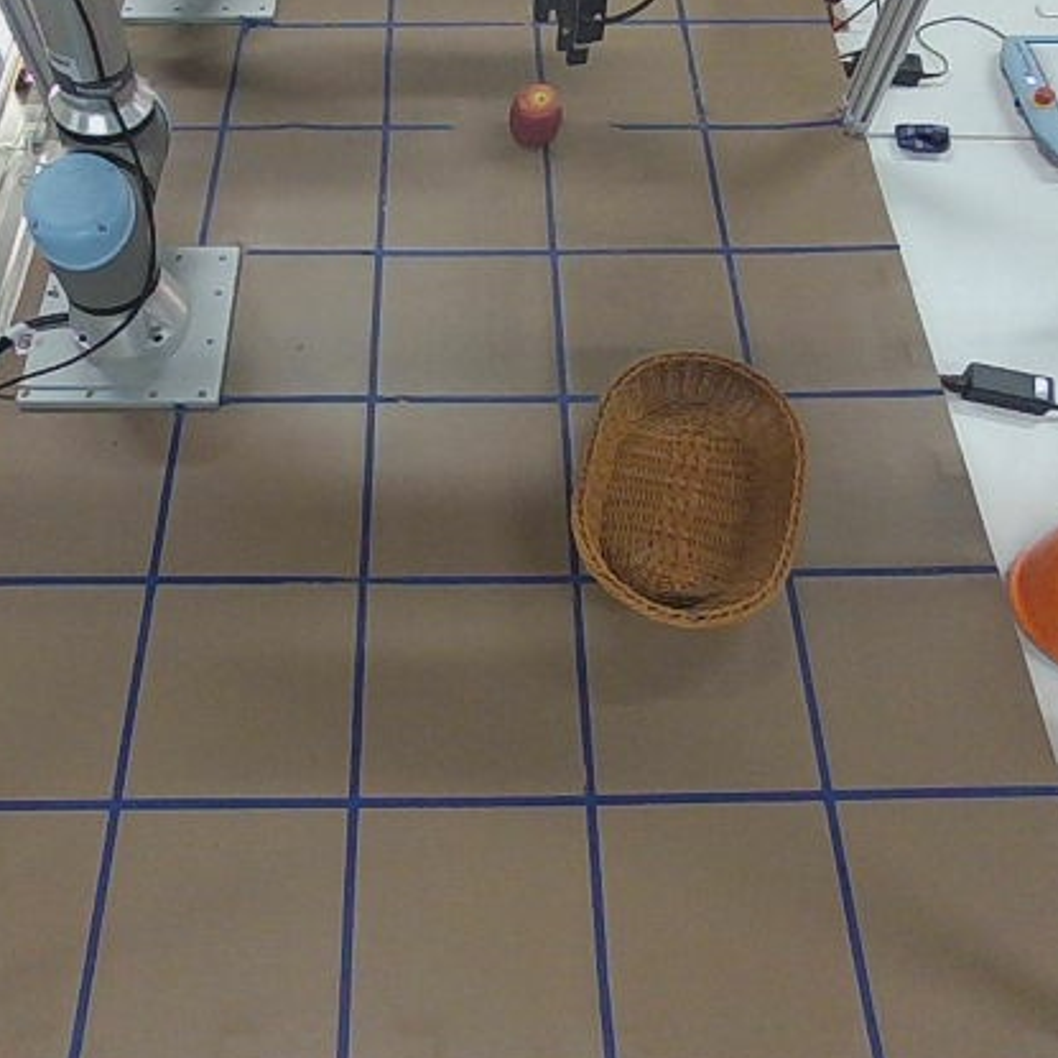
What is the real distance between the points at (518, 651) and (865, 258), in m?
0.738
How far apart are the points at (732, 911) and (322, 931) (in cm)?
39.0
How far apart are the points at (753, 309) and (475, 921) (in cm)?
81.7
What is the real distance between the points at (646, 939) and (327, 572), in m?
0.493
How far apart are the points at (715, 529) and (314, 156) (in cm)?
79.7
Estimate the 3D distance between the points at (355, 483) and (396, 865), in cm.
42.3
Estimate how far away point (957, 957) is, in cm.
87.3
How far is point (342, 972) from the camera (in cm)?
87.3
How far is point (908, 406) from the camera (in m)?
1.173
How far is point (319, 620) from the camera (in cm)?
104.1
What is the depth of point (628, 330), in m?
1.234
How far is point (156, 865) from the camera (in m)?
0.920
